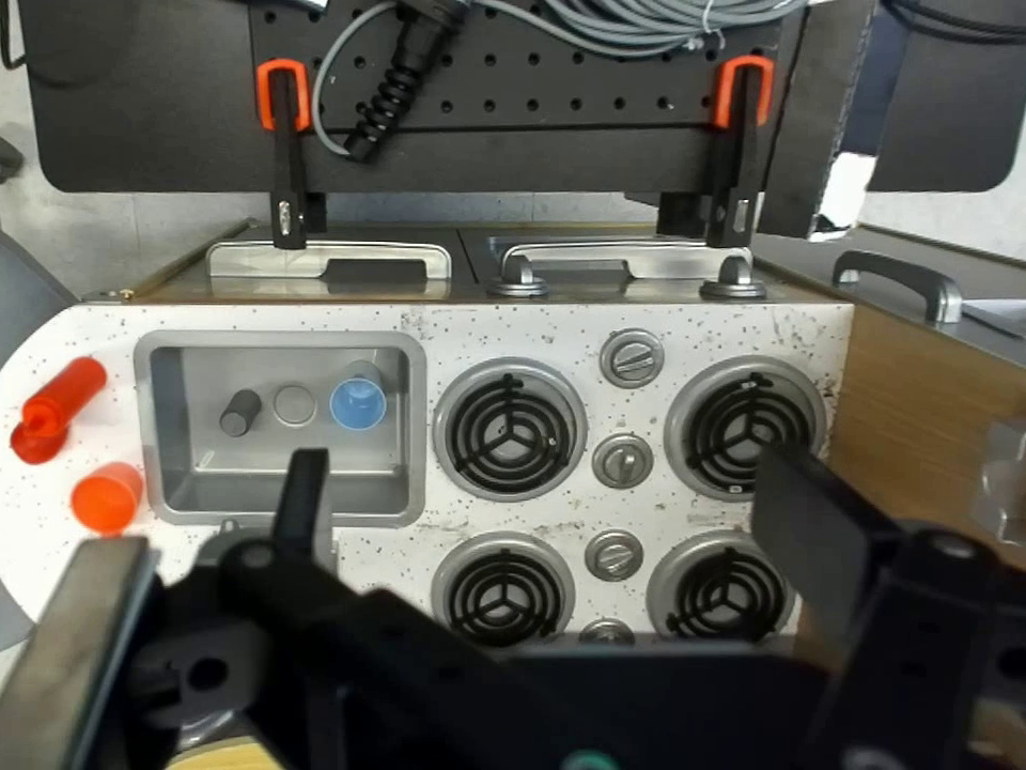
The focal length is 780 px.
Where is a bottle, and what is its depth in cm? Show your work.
Pixel: (67, 395)
Edges: (20, 459), (90, 357)
Size in pixels = √((90 - 20)² + (459 - 357)²) = 124 px
Real size ≈ 9.9 cm
Depth = focal length × real size / size in pixels = 780 × 9.9 / 124 = 62.3 cm
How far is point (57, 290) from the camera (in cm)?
76.8
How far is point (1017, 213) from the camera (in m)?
1.169
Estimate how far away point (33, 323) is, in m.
0.766
